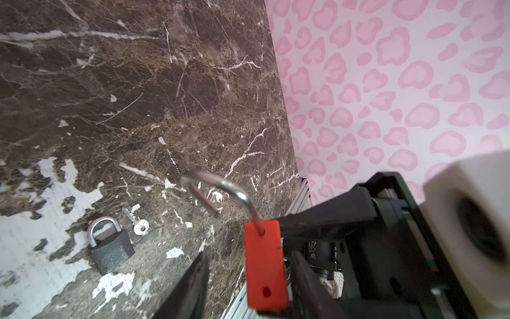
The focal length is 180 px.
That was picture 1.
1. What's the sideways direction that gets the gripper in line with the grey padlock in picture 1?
left
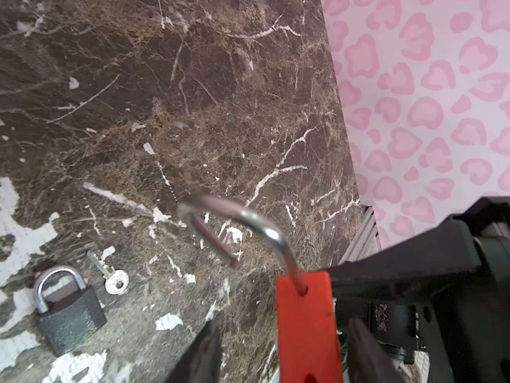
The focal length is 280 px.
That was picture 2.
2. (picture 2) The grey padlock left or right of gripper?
left
